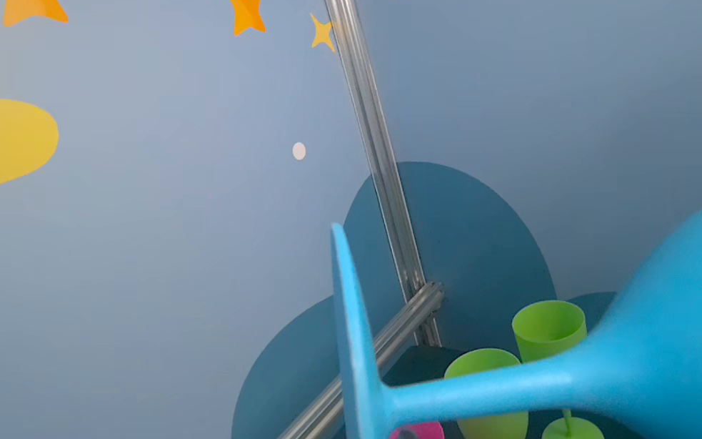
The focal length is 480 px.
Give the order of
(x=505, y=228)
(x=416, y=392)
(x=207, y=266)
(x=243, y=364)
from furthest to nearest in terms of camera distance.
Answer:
1. (x=505, y=228)
2. (x=243, y=364)
3. (x=207, y=266)
4. (x=416, y=392)

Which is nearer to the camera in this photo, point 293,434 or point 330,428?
point 293,434

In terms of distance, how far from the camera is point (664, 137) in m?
0.571

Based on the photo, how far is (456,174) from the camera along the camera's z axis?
2.536 feet

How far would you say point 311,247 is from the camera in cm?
74.5

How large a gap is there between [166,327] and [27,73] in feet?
0.925

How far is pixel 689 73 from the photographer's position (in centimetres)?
52.7

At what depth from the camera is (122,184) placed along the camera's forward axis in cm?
53.3

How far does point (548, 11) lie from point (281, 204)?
0.435 meters

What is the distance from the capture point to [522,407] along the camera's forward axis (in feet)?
0.334

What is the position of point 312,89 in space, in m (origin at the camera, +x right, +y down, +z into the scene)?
(-0.058, -0.187, 0.739)

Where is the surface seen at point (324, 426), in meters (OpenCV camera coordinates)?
(-0.033, 0.263, 0.690)

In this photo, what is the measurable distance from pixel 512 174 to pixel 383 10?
1.025 ft

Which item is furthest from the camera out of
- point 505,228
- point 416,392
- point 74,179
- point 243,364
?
point 505,228

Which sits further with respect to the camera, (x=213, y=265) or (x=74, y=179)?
(x=213, y=265)

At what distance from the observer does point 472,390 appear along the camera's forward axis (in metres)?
0.104

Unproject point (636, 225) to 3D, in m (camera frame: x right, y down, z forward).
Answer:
(0.389, 0.008, 0.633)

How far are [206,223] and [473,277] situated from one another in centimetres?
46.0

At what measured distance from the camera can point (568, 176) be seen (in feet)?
2.178

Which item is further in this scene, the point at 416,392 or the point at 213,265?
the point at 213,265

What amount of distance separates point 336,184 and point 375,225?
0.393ft

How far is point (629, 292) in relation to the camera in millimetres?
105

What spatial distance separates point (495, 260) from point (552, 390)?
722 millimetres
